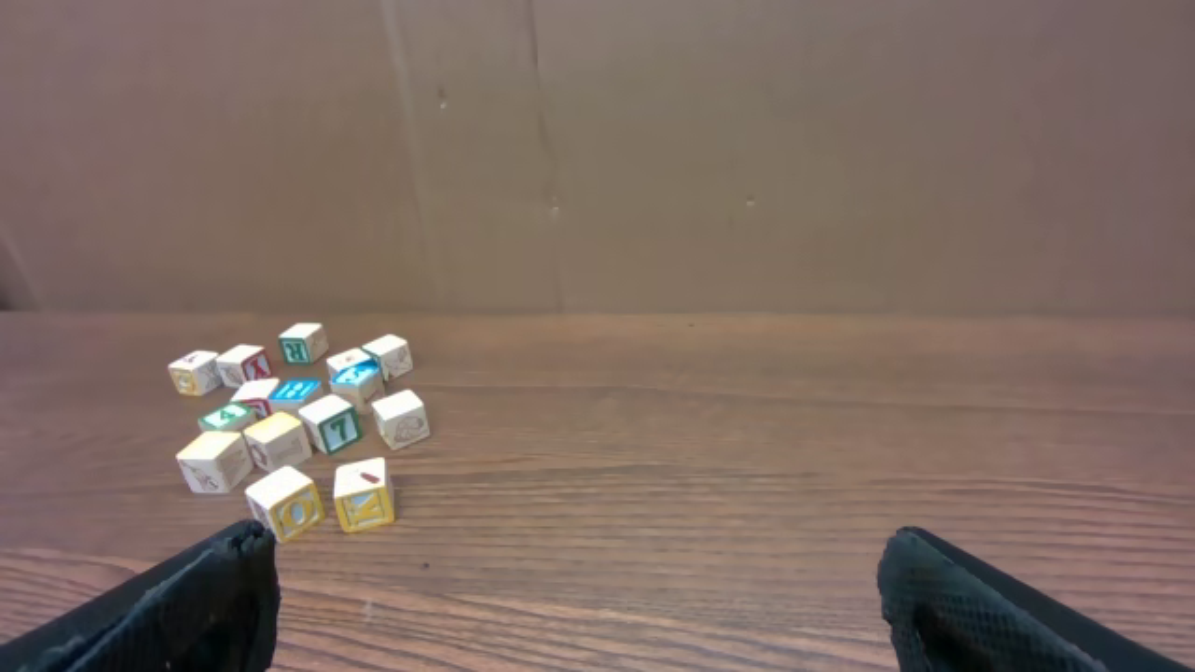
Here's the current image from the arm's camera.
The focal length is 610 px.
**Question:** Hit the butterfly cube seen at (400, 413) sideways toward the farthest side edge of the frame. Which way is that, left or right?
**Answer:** right

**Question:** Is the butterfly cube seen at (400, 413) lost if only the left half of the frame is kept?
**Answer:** no

